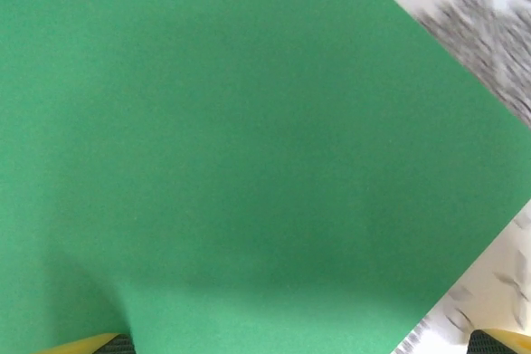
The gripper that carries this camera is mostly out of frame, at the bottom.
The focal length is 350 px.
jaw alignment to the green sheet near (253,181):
0.011 m left, then 0.043 m up
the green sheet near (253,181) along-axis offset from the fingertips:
0.009 m
